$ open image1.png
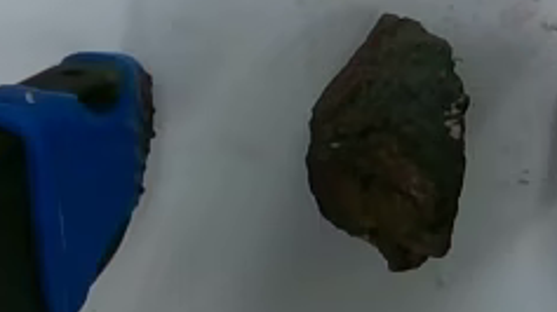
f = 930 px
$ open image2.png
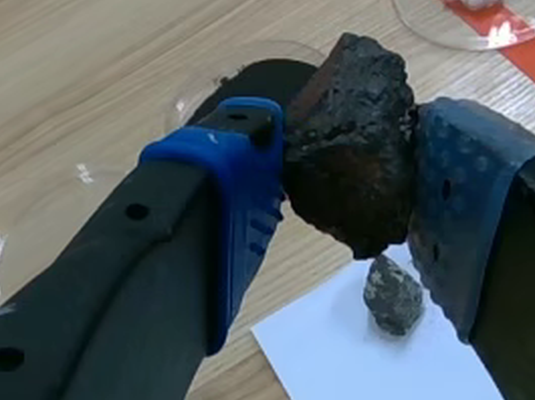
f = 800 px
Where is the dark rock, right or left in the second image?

right

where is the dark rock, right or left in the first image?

right

